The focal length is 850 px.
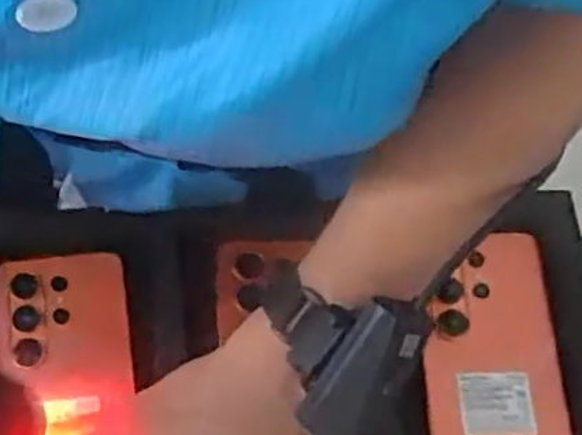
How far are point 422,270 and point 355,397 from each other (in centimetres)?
6.4

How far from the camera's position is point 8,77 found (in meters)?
0.320

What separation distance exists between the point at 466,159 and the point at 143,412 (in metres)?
0.203

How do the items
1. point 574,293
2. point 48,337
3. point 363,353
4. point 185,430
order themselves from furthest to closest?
1. point 574,293
2. point 48,337
3. point 185,430
4. point 363,353

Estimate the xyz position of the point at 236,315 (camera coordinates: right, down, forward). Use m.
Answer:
(-0.032, 0.057, 0.493)

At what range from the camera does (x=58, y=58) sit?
1.021 ft

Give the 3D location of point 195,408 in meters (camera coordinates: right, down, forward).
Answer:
(-0.048, 0.096, 0.422)

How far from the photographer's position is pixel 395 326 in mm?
365

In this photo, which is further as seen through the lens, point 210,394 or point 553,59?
point 210,394

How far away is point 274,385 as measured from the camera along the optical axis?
420mm

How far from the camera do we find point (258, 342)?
0.423 meters

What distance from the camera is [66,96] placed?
1.049ft

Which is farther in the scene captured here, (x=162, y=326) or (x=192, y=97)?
(x=162, y=326)

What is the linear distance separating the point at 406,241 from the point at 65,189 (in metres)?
0.198

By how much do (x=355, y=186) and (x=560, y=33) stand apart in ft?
0.357

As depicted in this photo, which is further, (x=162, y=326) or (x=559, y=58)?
(x=162, y=326)

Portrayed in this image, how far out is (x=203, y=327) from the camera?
489mm

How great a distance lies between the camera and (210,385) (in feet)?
1.391

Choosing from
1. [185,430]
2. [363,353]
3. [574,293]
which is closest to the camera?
[363,353]

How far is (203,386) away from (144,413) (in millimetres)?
36

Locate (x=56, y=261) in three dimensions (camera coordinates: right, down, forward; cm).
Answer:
(-13.9, 2.6, 49.0)

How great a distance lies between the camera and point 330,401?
371mm

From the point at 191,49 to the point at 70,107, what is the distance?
5.9cm
